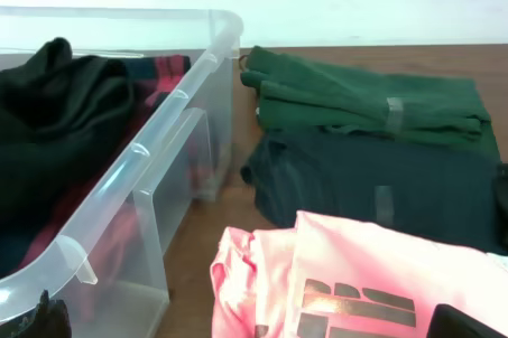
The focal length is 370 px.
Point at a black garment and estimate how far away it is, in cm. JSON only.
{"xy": [414, 188], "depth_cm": 28.3}
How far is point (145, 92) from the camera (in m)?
0.31
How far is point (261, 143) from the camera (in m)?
0.35
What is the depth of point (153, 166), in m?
0.19
